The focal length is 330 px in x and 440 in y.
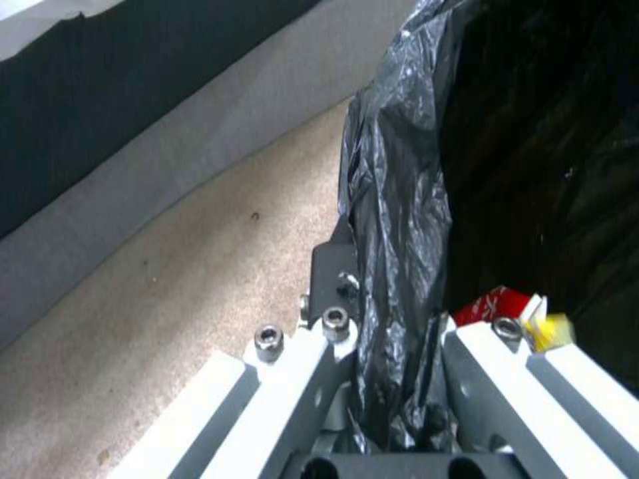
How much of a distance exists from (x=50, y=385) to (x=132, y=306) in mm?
137

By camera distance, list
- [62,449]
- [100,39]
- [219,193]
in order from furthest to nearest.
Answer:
[219,193] → [62,449] → [100,39]

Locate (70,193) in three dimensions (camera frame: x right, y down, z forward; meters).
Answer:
(-0.380, -0.057, 0.486)

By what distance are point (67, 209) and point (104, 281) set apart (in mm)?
115

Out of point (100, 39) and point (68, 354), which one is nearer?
point (100, 39)

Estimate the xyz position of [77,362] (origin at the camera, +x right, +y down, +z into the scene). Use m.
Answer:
(-0.377, 0.141, 0.497)

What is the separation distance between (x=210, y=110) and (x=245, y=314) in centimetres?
28.6

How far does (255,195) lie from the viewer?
62.8cm

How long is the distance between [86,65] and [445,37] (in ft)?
1.25

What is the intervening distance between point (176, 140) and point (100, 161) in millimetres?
170

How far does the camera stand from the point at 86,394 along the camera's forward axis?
470 millimetres

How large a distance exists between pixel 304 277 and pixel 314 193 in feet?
0.45

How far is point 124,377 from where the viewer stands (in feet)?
1.56

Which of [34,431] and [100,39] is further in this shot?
[34,431]

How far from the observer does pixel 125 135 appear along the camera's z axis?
1.389 feet

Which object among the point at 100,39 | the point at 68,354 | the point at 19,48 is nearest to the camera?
the point at 19,48

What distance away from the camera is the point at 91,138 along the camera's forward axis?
0.39m

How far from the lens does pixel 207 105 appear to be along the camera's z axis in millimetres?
572

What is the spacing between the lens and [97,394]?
46.8 cm

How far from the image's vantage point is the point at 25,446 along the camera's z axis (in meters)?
0.45

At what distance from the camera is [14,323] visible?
51.1 centimetres

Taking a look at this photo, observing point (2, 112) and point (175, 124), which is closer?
point (2, 112)

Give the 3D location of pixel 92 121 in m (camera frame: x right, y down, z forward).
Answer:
(-0.269, -0.108, 0.379)
